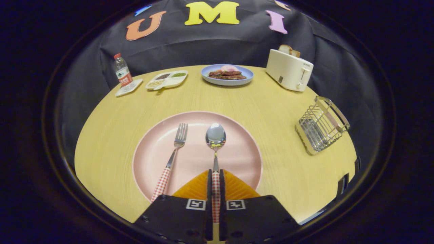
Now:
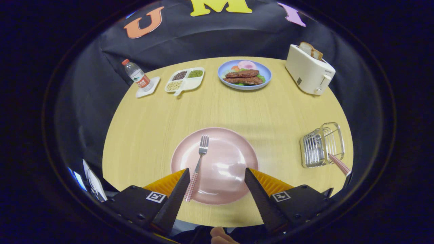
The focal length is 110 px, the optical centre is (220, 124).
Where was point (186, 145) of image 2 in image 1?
[158, 134]
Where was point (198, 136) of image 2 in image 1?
[173, 122]
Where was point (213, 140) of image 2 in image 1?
[193, 125]
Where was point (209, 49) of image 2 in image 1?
[194, 58]
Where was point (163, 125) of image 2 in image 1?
[136, 117]
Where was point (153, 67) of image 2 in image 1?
[138, 73]
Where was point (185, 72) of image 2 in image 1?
[168, 74]
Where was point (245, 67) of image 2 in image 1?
[228, 70]
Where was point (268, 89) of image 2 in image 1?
[252, 86]
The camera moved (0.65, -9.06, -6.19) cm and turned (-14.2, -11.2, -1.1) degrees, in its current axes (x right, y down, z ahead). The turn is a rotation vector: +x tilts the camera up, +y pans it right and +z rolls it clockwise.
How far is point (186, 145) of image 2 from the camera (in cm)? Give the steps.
Match in image 1: (158, 134)
Lens distortion: too large to triangulate
Estimated depth ≈ 26.4 cm
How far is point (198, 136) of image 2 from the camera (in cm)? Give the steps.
Match in image 1: (173, 122)
Lens distortion: small
Corrected for the turn = (173, 122) rotated by (14.2, 11.2, 1.1) degrees = (196, 94)
Shift in y = 94 - 136 = -42 px
Pixels from centre = 94 - 124 = -30 px
Depth = (focal length · move down - pixels from centre · move ahead) / shift = (110 · (-9.06) - (-30) · (-6.19)) / (-42) = (-996.6 - 185.7) / (-42) = -1182.3 / (-42) = 28.1 cm
